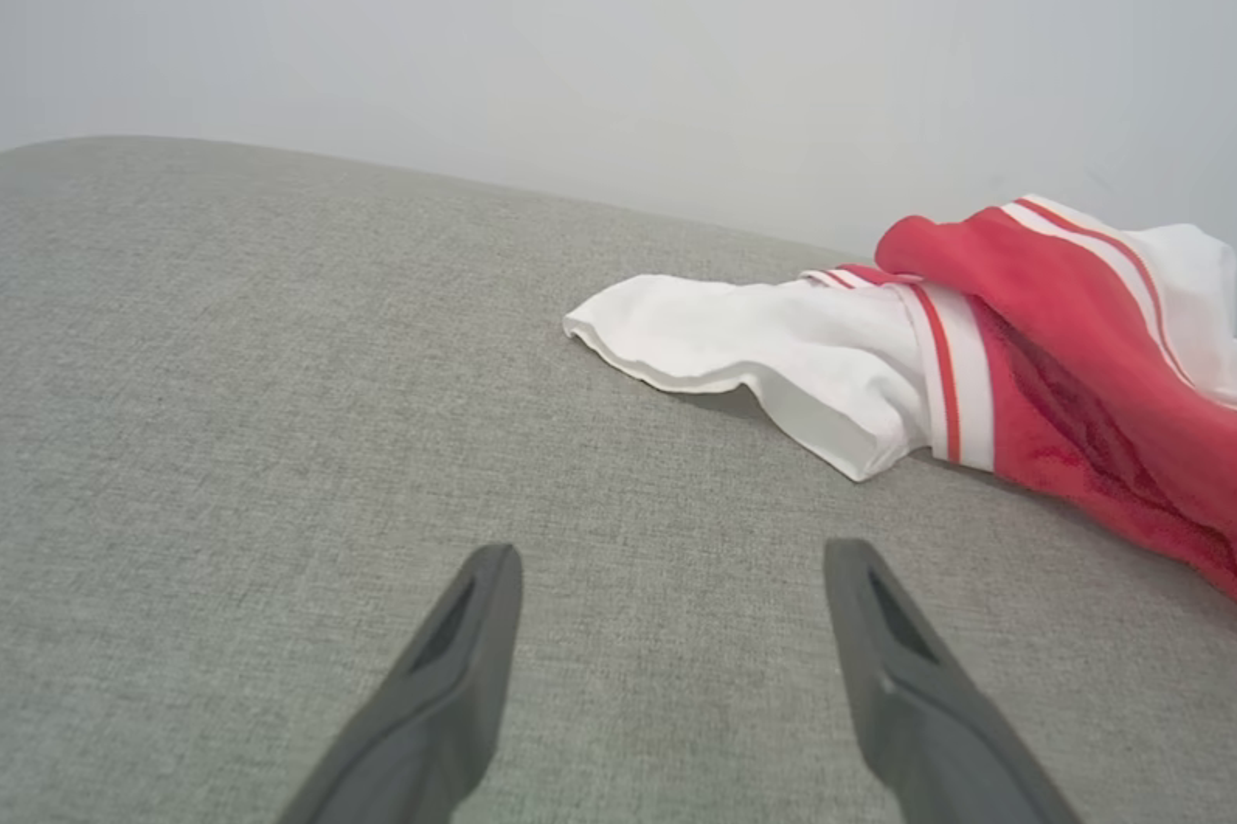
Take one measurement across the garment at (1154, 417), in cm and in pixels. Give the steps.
True size ~ 9.4 cm
Endpoints: (1113, 530), (1220, 240)
Size in the image = sqrt((1220 - 1113)**2 + (530 - 240)**2) = 309 px
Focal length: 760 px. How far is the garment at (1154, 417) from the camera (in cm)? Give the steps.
Distance = focal length * true size / size in the image = 760 * 9.4 / 309 = 23.1 cm
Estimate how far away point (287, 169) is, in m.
0.363
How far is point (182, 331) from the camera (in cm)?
24.6
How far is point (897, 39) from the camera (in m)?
0.517
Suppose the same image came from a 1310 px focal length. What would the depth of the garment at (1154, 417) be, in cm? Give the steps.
Distance = focal length * true size / size in the image = 1310 * 9.4 / 309 = 39.9 cm
